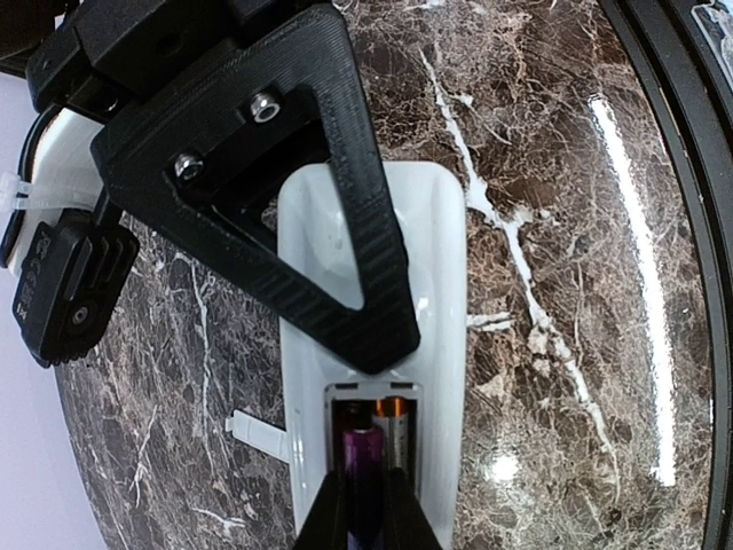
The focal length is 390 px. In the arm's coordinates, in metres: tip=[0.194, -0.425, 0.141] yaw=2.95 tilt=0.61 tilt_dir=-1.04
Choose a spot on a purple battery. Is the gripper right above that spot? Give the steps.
Purple battery: at (362, 444)
Spot straight below the gripper: (366, 484)
Error right in the picture ≈ 0.001 m
Error up in the picture ≈ 0.015 m
Picture right, in the arm's axes = (cos(yaw), sin(yaw)) = (cos(2.95), sin(2.95)) = (-0.982, 0.190)
Picture up, in the arm's axes = (-sin(yaw), cos(yaw)) = (-0.190, -0.982)
Move = error right · picture right + error up · picture up = 0.001 · (-0.982, 0.190) + 0.015 · (-0.190, -0.982) = (-0.004, -0.015) m
New position = tip + move = (0.194, -0.425) + (-0.004, -0.015) = (0.190, -0.440) m
Length of the move = √((-0.004)² + (-0.015)²) = 0.016 m
Lined up (within 0.02 m)? 0.016 < 0.02, so yes
